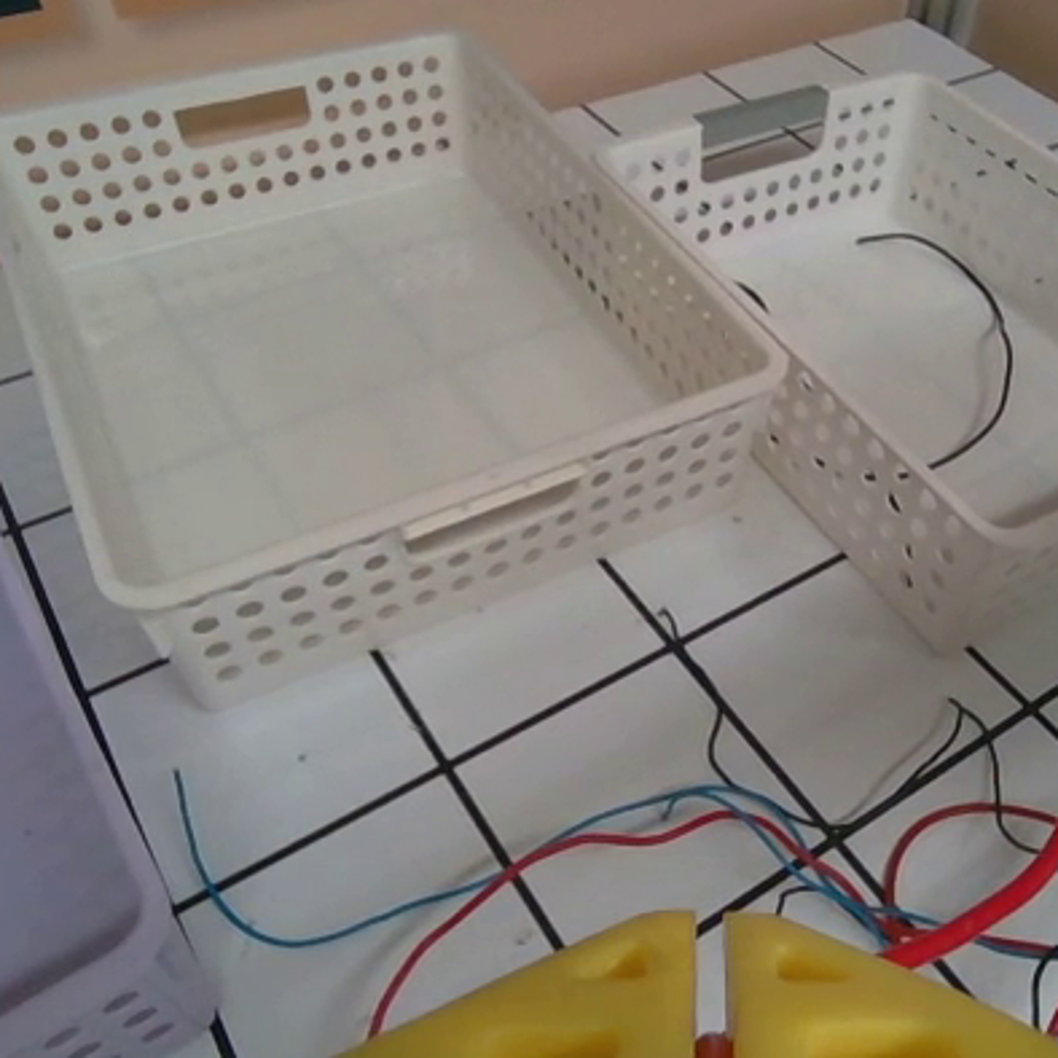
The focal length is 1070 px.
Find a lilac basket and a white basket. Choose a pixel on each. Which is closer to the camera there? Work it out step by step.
Lilac basket: at (12, 957), depth ≈ 32.9 cm
White basket: at (377, 366), depth ≈ 51.5 cm
Depths: 32.9 < 51.5
Answer: lilac basket
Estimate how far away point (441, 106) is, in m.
0.598
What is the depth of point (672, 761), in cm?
38.8
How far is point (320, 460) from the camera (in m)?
0.473
